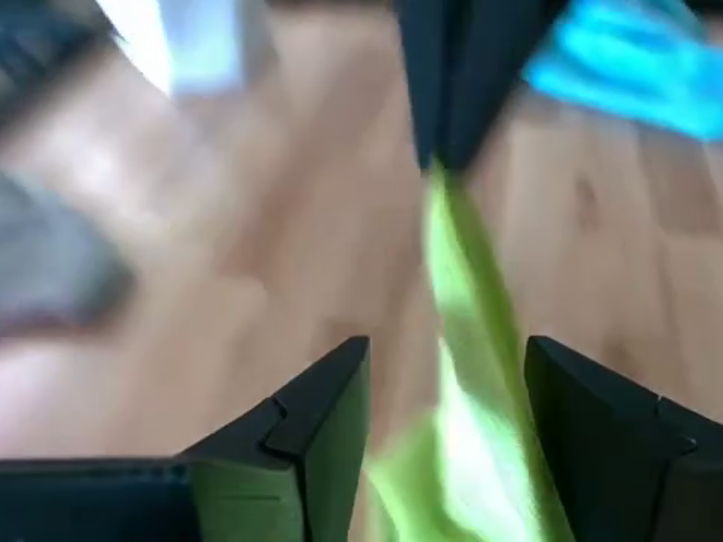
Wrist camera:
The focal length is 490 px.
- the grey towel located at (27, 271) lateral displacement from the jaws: 21.3 centimetres left
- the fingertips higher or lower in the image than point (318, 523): higher
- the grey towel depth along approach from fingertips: 14.2 centimetres
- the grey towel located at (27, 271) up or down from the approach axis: down
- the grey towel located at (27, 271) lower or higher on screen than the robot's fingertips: higher
